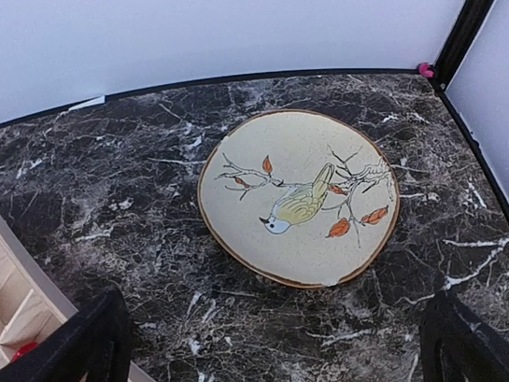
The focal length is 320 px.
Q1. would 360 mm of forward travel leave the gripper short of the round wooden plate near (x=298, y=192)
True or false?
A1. False.

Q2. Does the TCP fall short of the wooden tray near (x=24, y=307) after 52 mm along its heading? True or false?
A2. True.

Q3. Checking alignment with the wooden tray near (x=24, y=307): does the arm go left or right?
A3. left

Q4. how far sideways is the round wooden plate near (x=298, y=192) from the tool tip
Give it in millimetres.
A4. right: 23

